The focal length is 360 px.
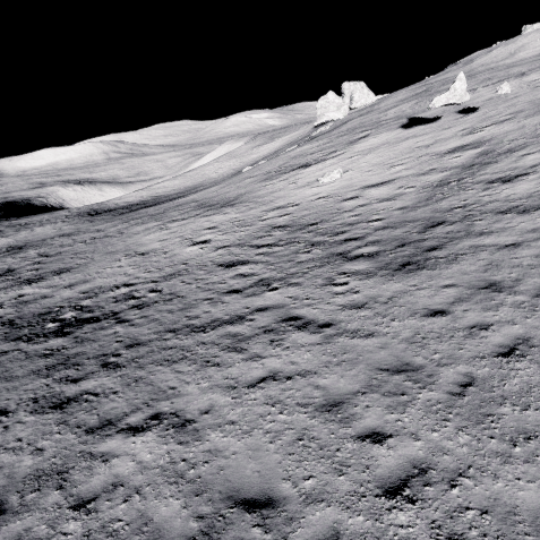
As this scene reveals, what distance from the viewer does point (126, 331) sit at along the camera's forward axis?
46.6ft

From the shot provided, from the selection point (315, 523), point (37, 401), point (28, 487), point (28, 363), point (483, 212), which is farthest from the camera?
point (483, 212)

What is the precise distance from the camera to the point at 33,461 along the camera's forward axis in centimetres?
889

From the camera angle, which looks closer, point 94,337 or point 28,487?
point 28,487

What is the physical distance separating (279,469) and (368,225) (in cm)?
1253

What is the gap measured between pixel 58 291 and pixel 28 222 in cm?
5739

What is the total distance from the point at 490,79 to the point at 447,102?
20.8m

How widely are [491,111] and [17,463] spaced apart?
3419 centimetres

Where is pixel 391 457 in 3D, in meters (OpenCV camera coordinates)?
(2.13, 3.26, 6.68)

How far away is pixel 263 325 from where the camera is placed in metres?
11.9

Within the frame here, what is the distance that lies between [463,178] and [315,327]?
42.9 feet

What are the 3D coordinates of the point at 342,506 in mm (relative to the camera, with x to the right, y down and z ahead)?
(1159, 3745, 6157)

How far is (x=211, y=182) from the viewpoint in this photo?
70.4 meters

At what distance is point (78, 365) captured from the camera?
12.6m

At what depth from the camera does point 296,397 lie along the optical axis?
863cm

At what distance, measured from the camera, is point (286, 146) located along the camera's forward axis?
69.3 metres

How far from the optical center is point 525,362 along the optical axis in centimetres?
773

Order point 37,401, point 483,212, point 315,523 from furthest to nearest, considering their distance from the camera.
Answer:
point 483,212
point 37,401
point 315,523

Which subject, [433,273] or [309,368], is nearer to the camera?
[309,368]

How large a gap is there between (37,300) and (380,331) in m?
19.3

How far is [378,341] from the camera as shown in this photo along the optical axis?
9699mm

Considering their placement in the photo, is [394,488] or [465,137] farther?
[465,137]

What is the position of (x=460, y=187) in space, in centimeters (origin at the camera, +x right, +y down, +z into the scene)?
(939, -414, 1757)
